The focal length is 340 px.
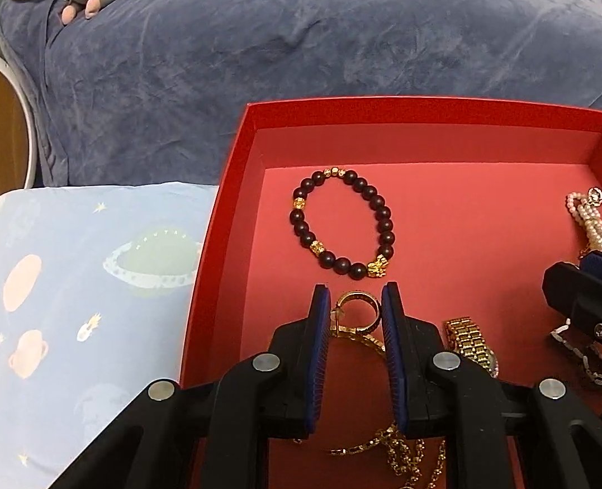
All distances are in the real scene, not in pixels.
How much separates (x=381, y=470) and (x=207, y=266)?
0.105m

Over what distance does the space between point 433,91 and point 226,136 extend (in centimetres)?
41.6

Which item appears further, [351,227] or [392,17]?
[392,17]

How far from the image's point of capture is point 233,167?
0.511 feet

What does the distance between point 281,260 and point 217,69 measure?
1.795 ft

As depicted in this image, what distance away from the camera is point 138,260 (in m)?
0.189

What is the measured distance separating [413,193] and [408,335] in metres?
0.120

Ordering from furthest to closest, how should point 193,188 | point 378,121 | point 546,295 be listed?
point 193,188 > point 378,121 > point 546,295

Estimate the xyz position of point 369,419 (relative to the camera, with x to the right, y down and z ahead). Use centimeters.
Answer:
(2.5, 7.3, 12.8)

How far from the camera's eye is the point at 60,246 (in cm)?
20.6

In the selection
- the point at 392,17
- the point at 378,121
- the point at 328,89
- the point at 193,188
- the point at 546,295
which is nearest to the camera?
the point at 546,295

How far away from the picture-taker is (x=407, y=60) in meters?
0.505

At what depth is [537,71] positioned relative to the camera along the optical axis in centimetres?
44.7

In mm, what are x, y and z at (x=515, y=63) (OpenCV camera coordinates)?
(361, -309, 452)

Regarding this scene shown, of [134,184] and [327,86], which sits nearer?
[327,86]

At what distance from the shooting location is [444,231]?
173 mm

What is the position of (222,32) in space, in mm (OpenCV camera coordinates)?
(-157, -374, 533)

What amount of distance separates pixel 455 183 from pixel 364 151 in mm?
58

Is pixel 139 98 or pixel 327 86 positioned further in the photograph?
pixel 139 98

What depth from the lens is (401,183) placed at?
194mm

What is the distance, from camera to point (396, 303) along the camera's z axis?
10.5 cm

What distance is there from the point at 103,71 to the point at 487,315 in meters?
0.820

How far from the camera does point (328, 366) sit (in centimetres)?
14.4
